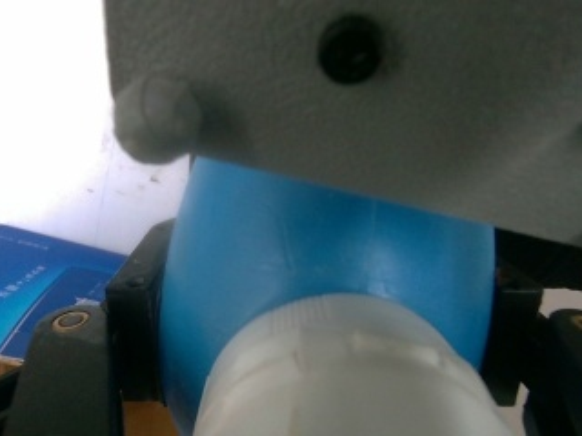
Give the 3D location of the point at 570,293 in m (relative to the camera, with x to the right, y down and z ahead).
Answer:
(0.269, 0.073, 0.399)

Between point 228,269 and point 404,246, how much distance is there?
0.101 feet

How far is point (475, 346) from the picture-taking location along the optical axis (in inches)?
2.98

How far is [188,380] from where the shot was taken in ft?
0.239

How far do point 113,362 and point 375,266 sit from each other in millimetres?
46

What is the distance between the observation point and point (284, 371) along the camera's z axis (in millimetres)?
51

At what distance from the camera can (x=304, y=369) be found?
0.165 ft

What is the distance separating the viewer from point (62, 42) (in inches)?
11.88

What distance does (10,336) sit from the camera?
211 mm

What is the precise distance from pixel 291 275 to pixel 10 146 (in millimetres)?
359

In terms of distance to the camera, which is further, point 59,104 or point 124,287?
point 59,104

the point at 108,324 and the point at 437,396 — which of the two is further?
the point at 108,324

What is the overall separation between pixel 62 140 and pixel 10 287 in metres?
0.133

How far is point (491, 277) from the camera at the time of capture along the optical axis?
0.081 meters

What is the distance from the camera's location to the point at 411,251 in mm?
69

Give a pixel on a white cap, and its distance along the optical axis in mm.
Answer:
[350,373], 49 mm

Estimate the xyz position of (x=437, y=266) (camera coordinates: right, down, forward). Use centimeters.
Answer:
(2.5, 0.8, 7.1)
